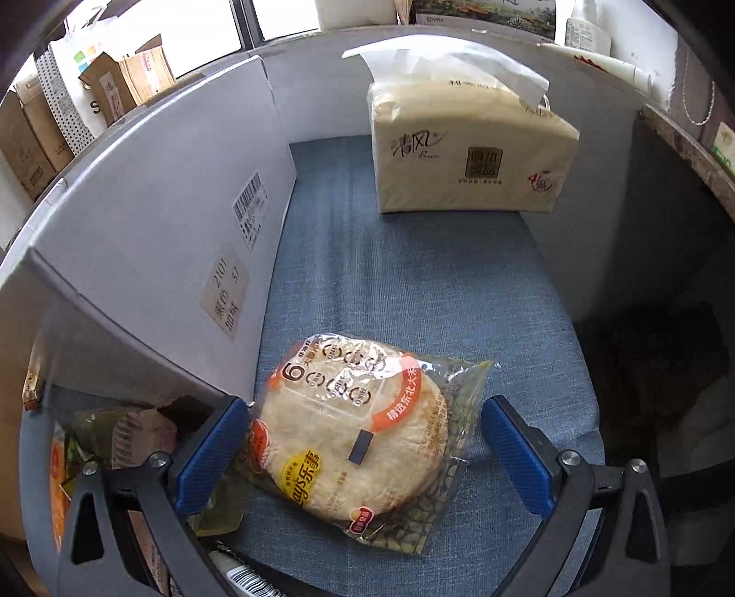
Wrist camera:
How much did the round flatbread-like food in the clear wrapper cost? I can't tell what it cost from the photo.
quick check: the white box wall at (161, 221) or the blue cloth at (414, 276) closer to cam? The white box wall.
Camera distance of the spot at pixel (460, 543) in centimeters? 8.6 centimetres.
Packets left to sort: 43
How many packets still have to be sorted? There are 43 packets left to sort.
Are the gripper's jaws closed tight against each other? No, they're apart.
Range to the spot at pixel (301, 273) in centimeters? 16.7 centimetres.
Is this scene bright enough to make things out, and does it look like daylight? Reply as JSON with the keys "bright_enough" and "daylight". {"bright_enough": true, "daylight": true}
